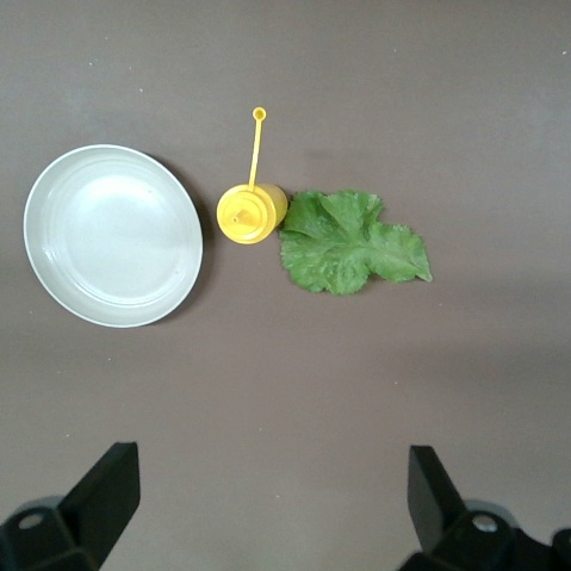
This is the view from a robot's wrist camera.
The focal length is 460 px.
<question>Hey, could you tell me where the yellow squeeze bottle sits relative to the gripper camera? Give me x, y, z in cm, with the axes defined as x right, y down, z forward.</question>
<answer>[-4.2, -6.1, 35.5]</answer>
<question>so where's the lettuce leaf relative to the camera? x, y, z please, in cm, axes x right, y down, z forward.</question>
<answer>[2.9, -4.8, 49.8]</answer>
